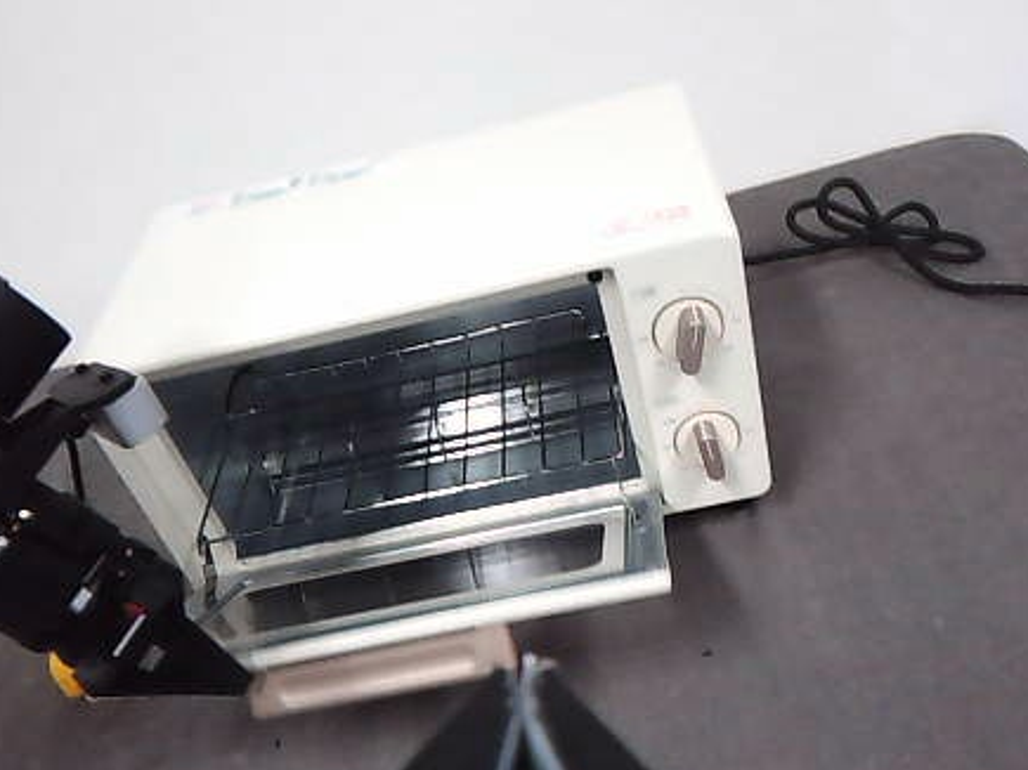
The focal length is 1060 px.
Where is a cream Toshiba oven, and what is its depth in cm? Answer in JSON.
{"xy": [447, 369], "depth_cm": 67.7}
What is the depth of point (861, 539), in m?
0.619
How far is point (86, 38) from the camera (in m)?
0.852
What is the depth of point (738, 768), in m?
0.524
